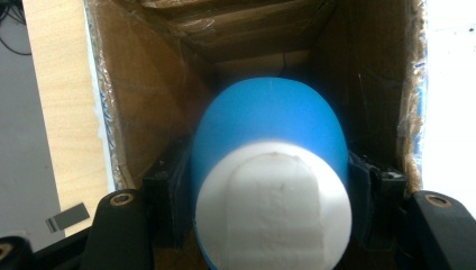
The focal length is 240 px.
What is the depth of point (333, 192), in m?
0.064
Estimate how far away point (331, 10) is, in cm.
13.9
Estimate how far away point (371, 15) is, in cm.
9.3
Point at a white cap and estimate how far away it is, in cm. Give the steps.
Position in the image: (273, 217)
Edge pixels: (197, 205), (349, 205)
Apparent size = 349 - 197 = 152 px
Physical size ≈ 4.1 cm
Distance = focal length · physical size / apparent size = 240 · 4.1 / 152 = 6.5 cm
